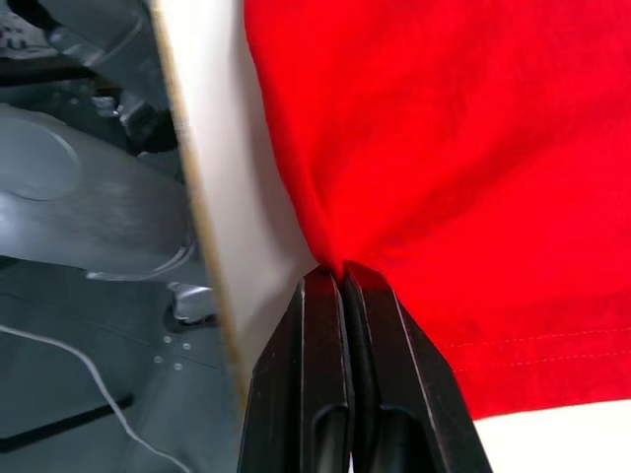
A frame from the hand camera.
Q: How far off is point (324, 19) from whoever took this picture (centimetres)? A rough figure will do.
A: around 12cm
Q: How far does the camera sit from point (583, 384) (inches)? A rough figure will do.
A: around 4in
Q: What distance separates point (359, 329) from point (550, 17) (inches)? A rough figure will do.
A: around 5in
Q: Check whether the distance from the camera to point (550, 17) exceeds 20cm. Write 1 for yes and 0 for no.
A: 0
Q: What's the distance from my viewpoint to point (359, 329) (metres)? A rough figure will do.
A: around 0.07m
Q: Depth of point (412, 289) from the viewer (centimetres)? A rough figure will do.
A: around 10cm
